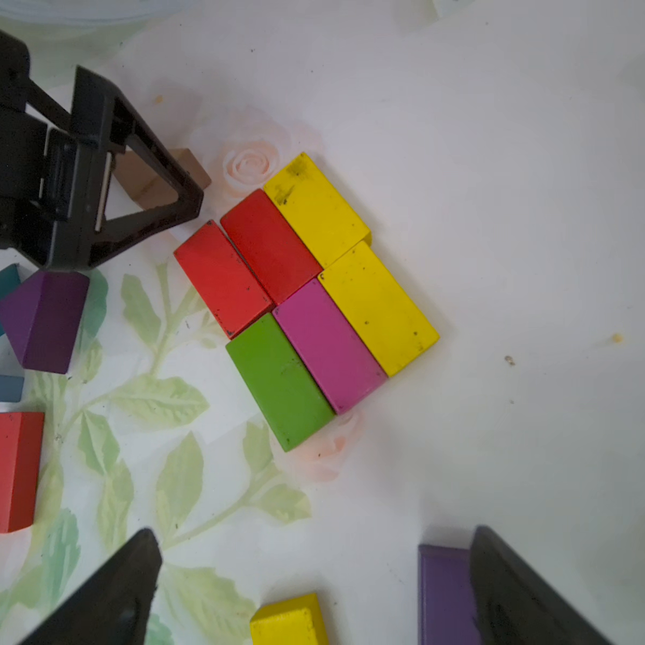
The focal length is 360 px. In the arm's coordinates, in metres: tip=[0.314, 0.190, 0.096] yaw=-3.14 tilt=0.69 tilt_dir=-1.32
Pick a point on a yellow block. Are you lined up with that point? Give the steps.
Yellow block: pixel (327, 224)
Spot straight below the gripper: (349, 484)
Error right in the picture ≈ -0.009 m
Error up in the picture ≈ 0.123 m
Picture right, in the arm's axes = (cos(yaw), sin(yaw)) = (cos(-3.14), sin(-3.14)) = (-1.000, -0.002)
Picture up, in the arm's axes = (-sin(yaw), cos(yaw)) = (0.002, -1.000)
Move = error right * picture right + error up * picture up = -0.009 * (-1.000, -0.002) + 0.123 * (0.002, -1.000) = (0.009, -0.123) m
New position = tip + move = (0.314, 0.190) + (0.009, -0.123) = (0.323, 0.067) m
Length of the move = sqrt(0.009^2 + (-0.123)^2) = 0.123 m
Lined up (within 0.02 m)? 0.123 >= 0.02, so no
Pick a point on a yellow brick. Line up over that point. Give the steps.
Yellow brick: pixel (284, 623)
Spot straight below the gripper: (349, 484)
Error right in the picture ≈ -0.027 m
Error up in the picture ≈ -0.053 m
Picture right, in the arm's axes = (cos(yaw), sin(yaw)) = (cos(-3.14), sin(-3.14)) = (-1.000, -0.002)
Picture up, in the arm's axes = (-sin(yaw), cos(yaw)) = (0.002, -1.000)
Move = error right * picture right + error up * picture up = -0.027 * (-1.000, -0.002) + (-0.053) * (0.002, -1.000) = (0.027, 0.053) m
New position = tip + move = (0.314, 0.190) + (0.027, 0.053) = (0.341, 0.243) m
Length of the move = sqrt(0.027^2 + 0.053^2) = 0.059 m
Lined up already (within 0.02 m)? 0.059 >= 0.02, so no
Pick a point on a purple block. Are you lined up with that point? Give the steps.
Purple block: pixel (345, 370)
Spot straight below the gripper: (349, 484)
Error right in the picture ≈ 0.000 m
Error up in the picture ≈ 0.051 m
Picture right, in the arm's axes = (cos(yaw), sin(yaw)) = (cos(-3.14), sin(-3.14)) = (-1.000, -0.002)
Picture up, in the arm's axes = (-sin(yaw), cos(yaw)) = (0.002, -1.000)
Move = error right * picture right + error up * picture up = 0.000 * (-1.000, -0.002) + 0.051 * (0.002, -1.000) = (0.000, -0.051) m
New position = tip + move = (0.314, 0.190) + (0.000, -0.051) = (0.314, 0.139) m
Length of the move = sqrt(0.000^2 + (-0.051)^2) = 0.051 m
Lined up (within 0.02 m)? 0.051 >= 0.02, so no
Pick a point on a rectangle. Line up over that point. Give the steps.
Rectangle: pixel (227, 285)
Spot straight below the gripper: (349, 484)
Error right in the picture ≈ -0.063 m
Error up in the picture ≈ 0.094 m
Picture right, in the arm's axes = (cos(yaw), sin(yaw)) = (cos(-3.14), sin(-3.14)) = (-1.000, -0.002)
Picture up, in the arm's axes = (-sin(yaw), cos(yaw)) = (0.002, -1.000)
Move = error right * picture right + error up * picture up = -0.063 * (-1.000, -0.002) + 0.094 * (0.002, -1.000) = (0.063, -0.094) m
New position = tip + move = (0.314, 0.190) + (0.063, -0.094) = (0.377, 0.096) m
Length of the move = sqrt(0.063^2 + (-0.094)^2) = 0.113 m
Lined up already (within 0.02 m)? 0.113 >= 0.02, so no
